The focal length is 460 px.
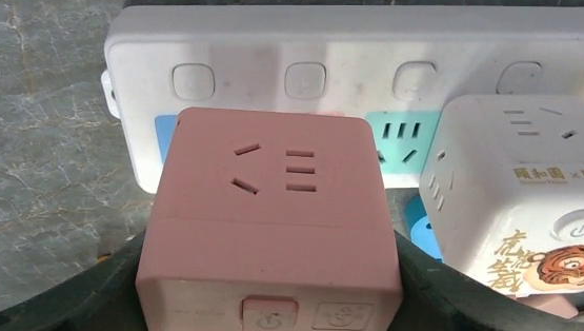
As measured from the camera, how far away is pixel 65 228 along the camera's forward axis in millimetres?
260

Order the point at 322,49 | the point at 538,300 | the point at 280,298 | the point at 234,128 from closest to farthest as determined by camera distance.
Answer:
1. the point at 280,298
2. the point at 234,128
3. the point at 322,49
4. the point at 538,300

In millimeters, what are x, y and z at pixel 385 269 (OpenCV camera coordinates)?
(20, 23, 100)

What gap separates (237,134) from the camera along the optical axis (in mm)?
126

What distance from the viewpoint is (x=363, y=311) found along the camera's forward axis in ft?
0.332

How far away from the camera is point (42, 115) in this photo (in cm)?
20.8

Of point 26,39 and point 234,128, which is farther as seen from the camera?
point 26,39

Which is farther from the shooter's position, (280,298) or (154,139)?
(154,139)

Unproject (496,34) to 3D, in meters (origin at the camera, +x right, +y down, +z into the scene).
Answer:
(0.074, -0.047, 0.167)

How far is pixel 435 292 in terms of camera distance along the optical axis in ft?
0.292

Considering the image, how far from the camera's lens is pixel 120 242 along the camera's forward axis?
0.272m

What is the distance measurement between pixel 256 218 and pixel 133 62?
8.8 centimetres

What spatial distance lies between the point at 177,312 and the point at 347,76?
108 mm

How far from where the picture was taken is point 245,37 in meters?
0.159

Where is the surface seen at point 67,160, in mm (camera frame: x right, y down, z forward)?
(-114, -2, 226)

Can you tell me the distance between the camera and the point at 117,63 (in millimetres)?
160

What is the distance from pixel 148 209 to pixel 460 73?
17.5 cm

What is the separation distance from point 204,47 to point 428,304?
11.4 cm

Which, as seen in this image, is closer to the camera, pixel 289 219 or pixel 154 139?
pixel 289 219

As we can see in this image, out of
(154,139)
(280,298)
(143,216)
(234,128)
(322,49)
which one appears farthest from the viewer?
(143,216)

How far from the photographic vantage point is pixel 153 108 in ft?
0.570

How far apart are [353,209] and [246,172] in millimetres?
28

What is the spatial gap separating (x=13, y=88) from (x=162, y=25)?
0.289 ft
